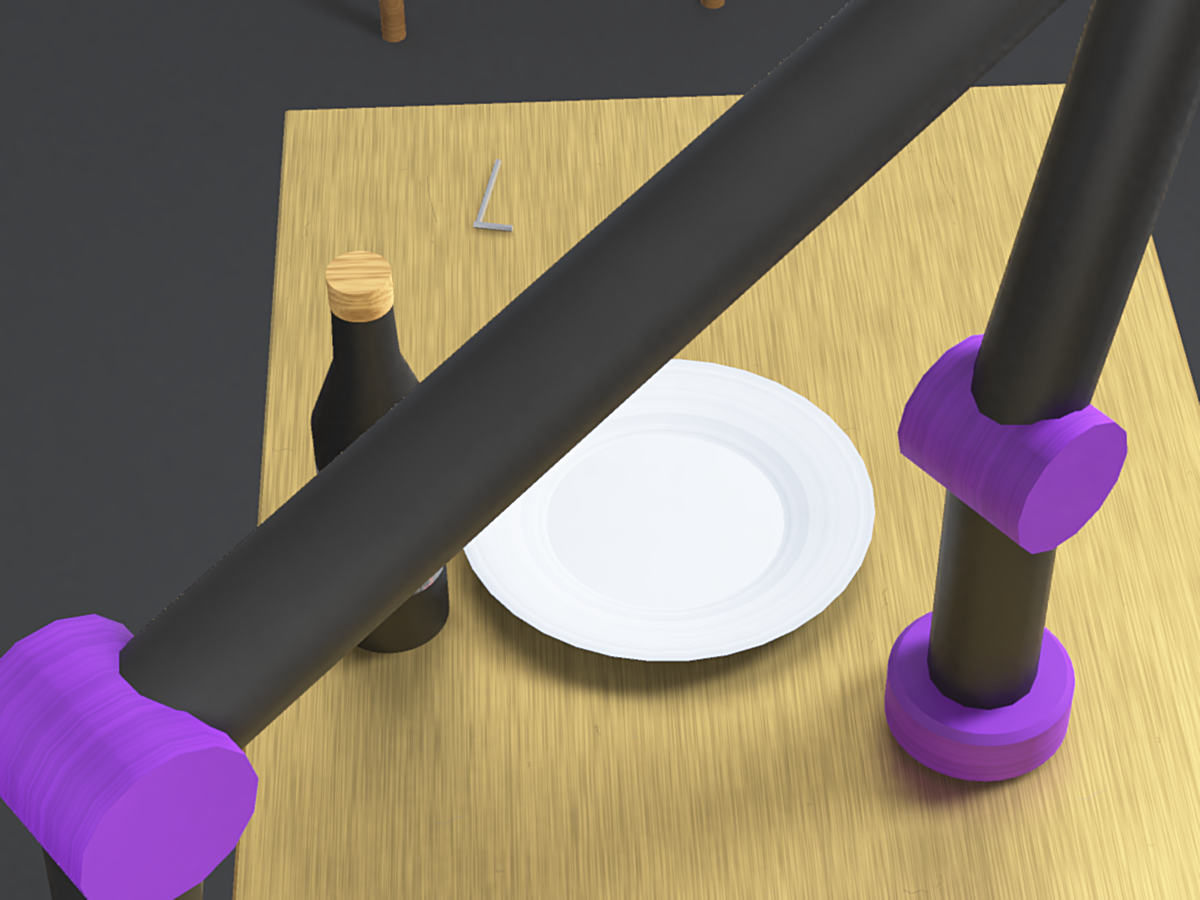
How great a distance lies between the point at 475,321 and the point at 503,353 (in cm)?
63.2

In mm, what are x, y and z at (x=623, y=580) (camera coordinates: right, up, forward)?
(12, -68, 1416)

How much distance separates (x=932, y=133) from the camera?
66.22 inches

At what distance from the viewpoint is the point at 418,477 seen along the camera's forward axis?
3.022 ft

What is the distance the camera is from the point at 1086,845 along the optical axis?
1.298 metres

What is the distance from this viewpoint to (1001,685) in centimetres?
130.1

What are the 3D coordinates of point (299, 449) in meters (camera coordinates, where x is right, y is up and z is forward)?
(-0.164, 0.000, 1.493)

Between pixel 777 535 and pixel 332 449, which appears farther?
pixel 777 535

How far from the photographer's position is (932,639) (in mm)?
1312

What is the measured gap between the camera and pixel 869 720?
1.353 m

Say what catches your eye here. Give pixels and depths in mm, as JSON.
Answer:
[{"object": "hex key", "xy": [485, 203], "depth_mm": 1634}]

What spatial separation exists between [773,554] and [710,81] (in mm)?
1764

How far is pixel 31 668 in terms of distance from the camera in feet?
2.970

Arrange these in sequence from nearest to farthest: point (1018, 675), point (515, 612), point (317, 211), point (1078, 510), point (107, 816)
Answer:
point (107, 816)
point (1078, 510)
point (1018, 675)
point (515, 612)
point (317, 211)

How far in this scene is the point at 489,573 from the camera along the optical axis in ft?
4.605

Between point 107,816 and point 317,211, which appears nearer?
point 107,816

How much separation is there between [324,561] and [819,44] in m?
0.257

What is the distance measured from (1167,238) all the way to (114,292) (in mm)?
1123
